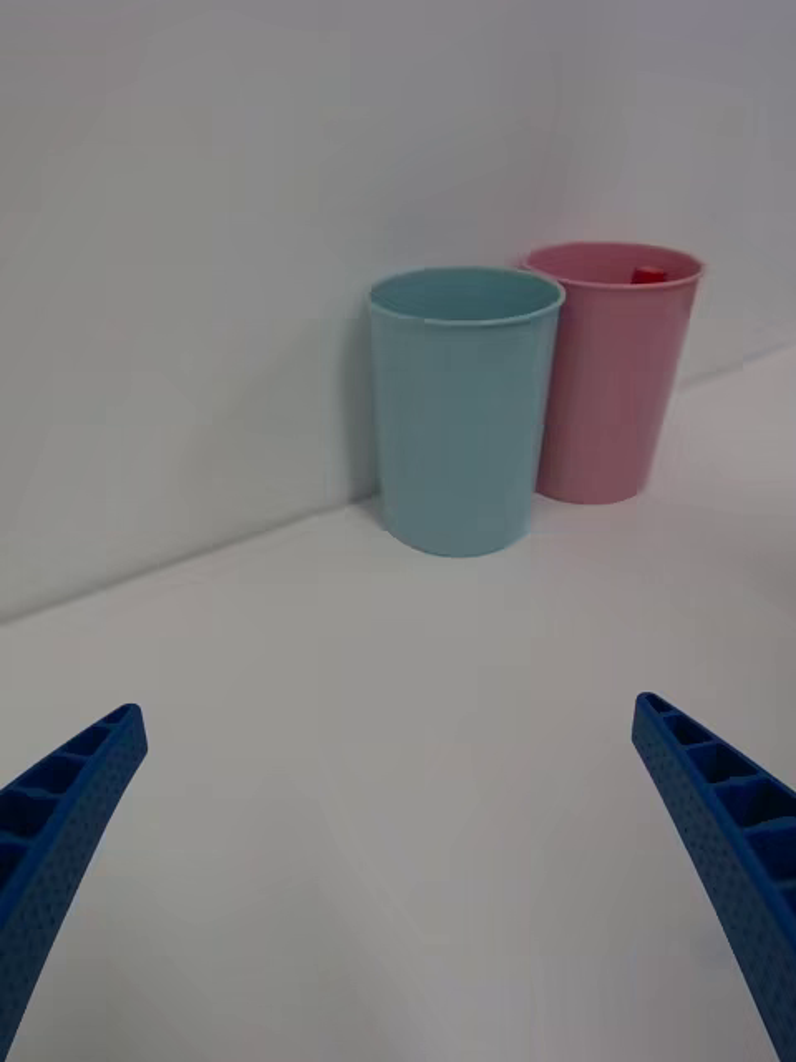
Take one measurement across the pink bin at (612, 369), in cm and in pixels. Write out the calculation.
Real size ≈ 26.7 cm
Opposite edges: (611, 243), (611, 503)
Size in pixels = 503 - 243 = 260 px
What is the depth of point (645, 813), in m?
0.38
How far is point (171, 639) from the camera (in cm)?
52.6
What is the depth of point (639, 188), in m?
0.69
